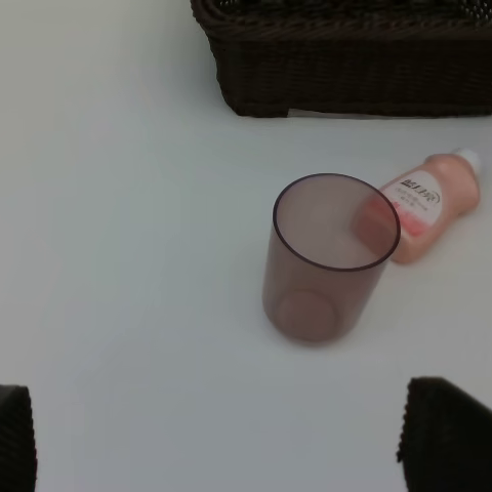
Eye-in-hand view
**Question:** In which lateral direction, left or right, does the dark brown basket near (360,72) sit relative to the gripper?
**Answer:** right

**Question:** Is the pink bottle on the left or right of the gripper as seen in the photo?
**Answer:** right

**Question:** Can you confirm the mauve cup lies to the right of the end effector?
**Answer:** yes

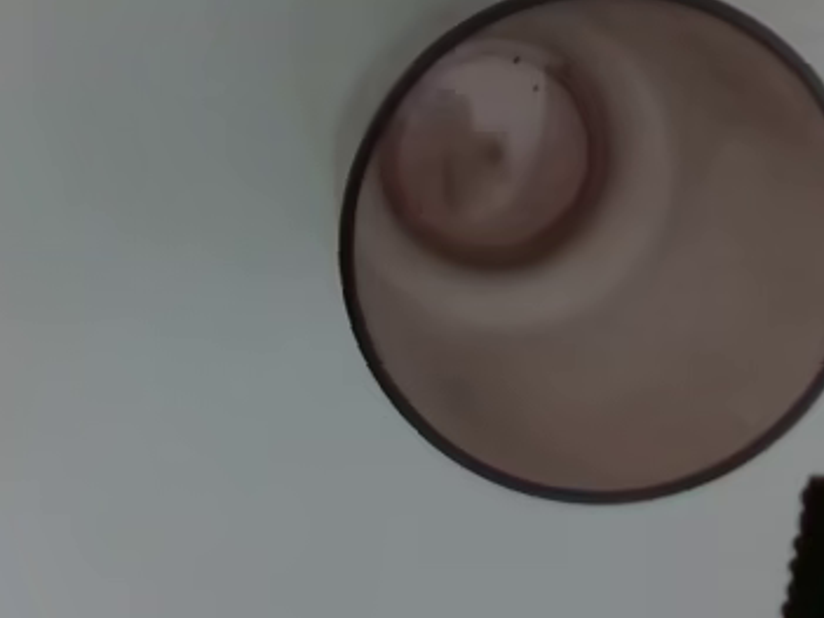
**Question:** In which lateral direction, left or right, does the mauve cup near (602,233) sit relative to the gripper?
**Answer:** right

